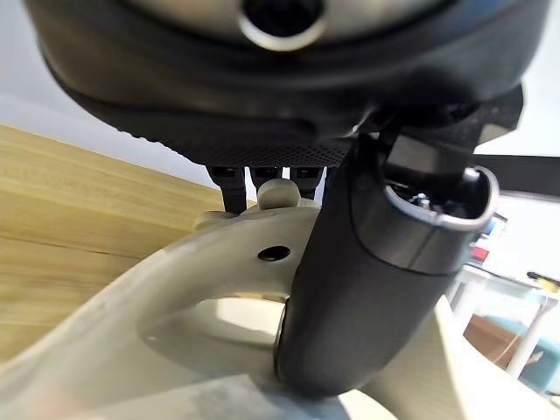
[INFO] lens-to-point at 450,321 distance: 8 centimeters
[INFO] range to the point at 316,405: 9 centimeters
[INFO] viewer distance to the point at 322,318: 7 centimeters
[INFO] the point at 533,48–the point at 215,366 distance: 12 centimeters
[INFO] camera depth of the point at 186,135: 7 centimeters
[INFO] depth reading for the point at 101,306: 8 centimeters
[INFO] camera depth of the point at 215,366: 10 centimeters
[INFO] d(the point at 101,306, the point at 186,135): 6 centimeters
